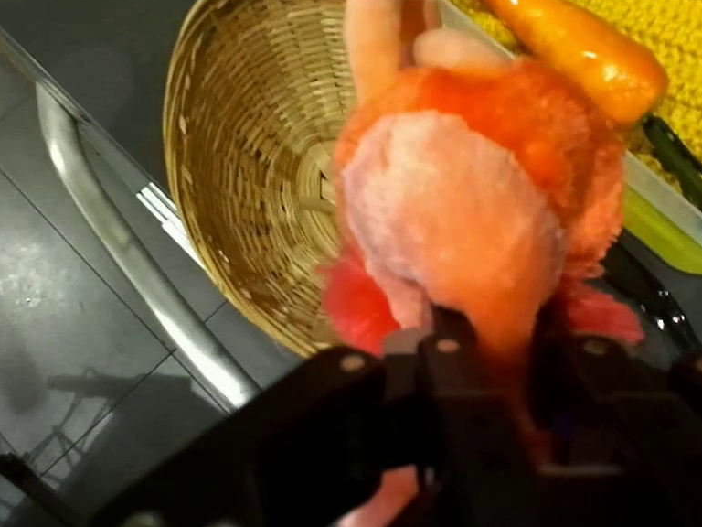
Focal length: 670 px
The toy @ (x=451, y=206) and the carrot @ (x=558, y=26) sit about 20.6 cm from each other.
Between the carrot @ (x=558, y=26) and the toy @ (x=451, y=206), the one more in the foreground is the toy.
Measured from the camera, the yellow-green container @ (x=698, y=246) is 31.9 cm away.
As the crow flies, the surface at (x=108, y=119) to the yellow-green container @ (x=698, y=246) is 33.2 cm.
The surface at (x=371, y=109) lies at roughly 16.0 cm from the camera.
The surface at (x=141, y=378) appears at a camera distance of 125.4 cm.
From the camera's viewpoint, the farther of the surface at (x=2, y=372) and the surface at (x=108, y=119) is the surface at (x=2, y=372).
